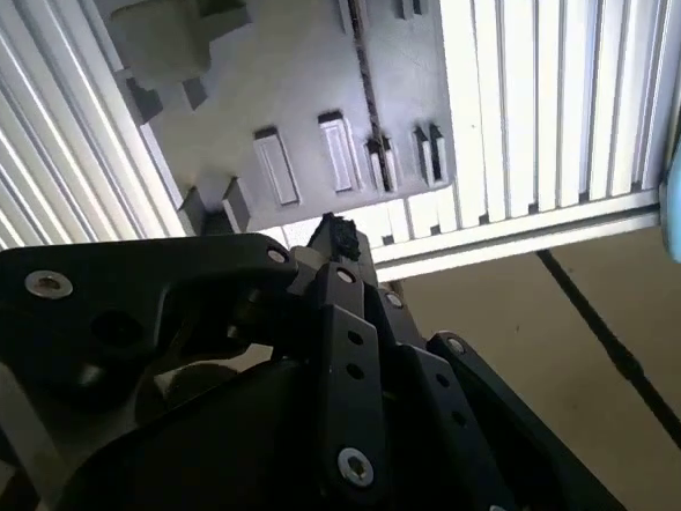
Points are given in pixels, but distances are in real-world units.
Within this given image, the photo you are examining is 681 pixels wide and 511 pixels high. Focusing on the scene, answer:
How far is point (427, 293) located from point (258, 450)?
52.69 inches

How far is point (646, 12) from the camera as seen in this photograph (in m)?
0.30

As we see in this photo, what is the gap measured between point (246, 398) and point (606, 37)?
0.34m

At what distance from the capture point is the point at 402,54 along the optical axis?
30.2 cm

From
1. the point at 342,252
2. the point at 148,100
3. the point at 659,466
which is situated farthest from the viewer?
the point at 659,466

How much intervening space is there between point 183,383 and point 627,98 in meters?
0.36

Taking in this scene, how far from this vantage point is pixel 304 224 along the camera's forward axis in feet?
1.22

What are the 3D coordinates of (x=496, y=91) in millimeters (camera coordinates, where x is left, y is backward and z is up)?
(-109, -323, 115)

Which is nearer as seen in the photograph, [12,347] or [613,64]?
[12,347]

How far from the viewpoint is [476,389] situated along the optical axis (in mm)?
103

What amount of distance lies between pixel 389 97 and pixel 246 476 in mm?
293

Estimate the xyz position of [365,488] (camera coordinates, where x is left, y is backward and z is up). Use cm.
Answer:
(-0.3, -6.0, -3.1)

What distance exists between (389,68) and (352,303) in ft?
0.80

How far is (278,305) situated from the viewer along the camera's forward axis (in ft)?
0.35

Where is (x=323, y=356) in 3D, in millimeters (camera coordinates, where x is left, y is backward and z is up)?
(3, -81, -18)

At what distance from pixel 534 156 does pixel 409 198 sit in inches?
3.88

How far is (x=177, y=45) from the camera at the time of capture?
17.1cm

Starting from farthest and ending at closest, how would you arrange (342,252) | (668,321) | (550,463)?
(668,321) > (342,252) > (550,463)

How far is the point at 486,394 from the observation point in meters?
0.10

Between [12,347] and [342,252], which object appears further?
[342,252]

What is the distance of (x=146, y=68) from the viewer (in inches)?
6.88

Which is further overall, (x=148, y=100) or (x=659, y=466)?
(x=659, y=466)

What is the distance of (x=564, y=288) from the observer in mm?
974
